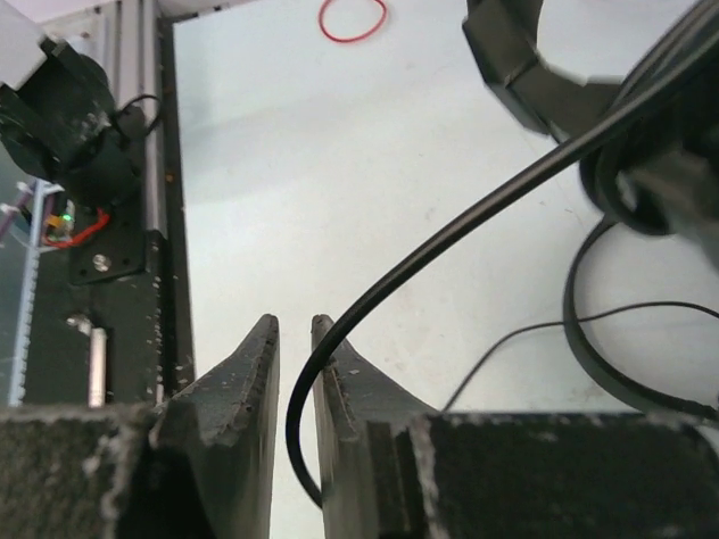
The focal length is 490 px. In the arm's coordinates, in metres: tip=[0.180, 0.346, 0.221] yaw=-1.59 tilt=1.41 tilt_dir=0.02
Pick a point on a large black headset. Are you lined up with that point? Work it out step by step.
Large black headset: at (678, 177)
Going straight down, the gripper lands at: (357, 446)
Offset right in the picture ~ 0.079 m
Offset up in the picture ~ -0.005 m (measured parallel to the ground, though from here the point appears above the landing spot)
Picture right, in the arm's axes = (cos(yaw), sin(yaw)) = (cos(-1.59), sin(-1.59)) = (-0.019, -1.000)
Picture up, in the arm's axes = (-sin(yaw), cos(yaw)) = (1.000, -0.019)
Move = offset right * picture right + offset up * picture up = 0.079 * (-0.019, -1.000) + (-0.005) * (1.000, -0.019) = (-0.007, -0.079) m
New position = tip + move = (0.180, 0.346) + (-0.007, -0.079) = (0.173, 0.267) m
Distance to move = sqrt((-0.007)**2 + (-0.079)**2) = 0.079 m
Lined up (within 0.02 m)? 0.079 >= 0.02, so no
